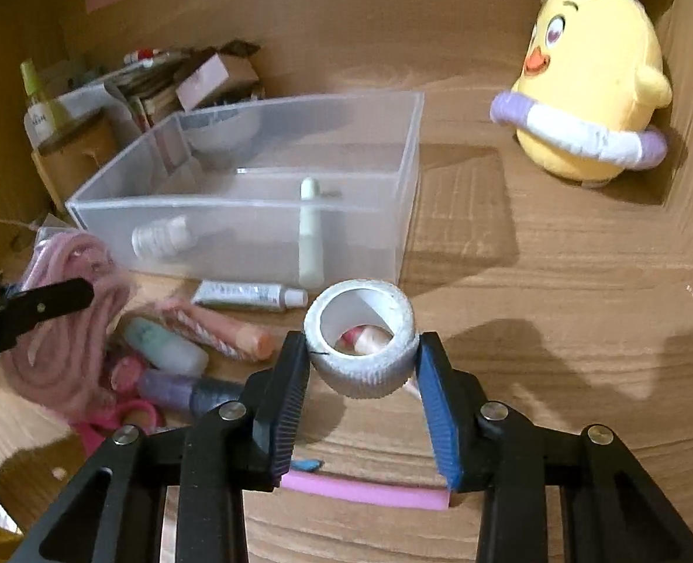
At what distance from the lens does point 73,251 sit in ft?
0.579

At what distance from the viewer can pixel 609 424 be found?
0.438 ft

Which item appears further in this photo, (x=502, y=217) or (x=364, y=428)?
(x=502, y=217)

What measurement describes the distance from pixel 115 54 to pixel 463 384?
59.1 cm

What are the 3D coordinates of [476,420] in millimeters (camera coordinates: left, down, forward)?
(-30, 33, 77)

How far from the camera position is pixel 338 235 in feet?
0.594

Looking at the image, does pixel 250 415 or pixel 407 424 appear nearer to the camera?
pixel 250 415

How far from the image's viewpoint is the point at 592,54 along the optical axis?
17.3 cm

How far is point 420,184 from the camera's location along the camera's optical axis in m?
0.296

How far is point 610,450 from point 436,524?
0.312 feet

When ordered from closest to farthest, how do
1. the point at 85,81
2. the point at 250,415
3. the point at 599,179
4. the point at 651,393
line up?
1. the point at 250,415
2. the point at 651,393
3. the point at 599,179
4. the point at 85,81

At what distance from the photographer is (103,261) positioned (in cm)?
19.6

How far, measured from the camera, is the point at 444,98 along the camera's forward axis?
36.1 cm

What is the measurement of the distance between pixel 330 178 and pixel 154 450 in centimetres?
28.5

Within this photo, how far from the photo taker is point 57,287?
15.4 centimetres

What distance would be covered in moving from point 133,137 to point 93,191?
142 mm

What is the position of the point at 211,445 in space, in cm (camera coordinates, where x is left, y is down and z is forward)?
(2.9, 3.6, 6.9)

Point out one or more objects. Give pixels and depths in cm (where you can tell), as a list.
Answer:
- yellow chick plush (593, 82): 18.1 cm
- wooden desk (571, 311): 18.4 cm
- clear plastic bin (261, 223)
